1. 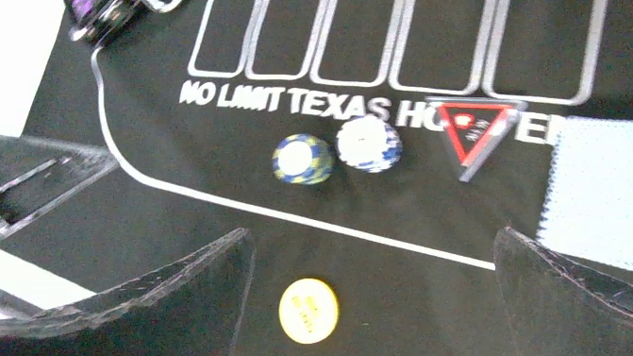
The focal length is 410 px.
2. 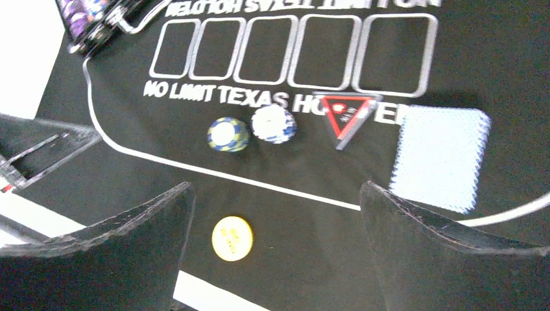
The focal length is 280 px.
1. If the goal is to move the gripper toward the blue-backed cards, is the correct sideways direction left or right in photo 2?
right
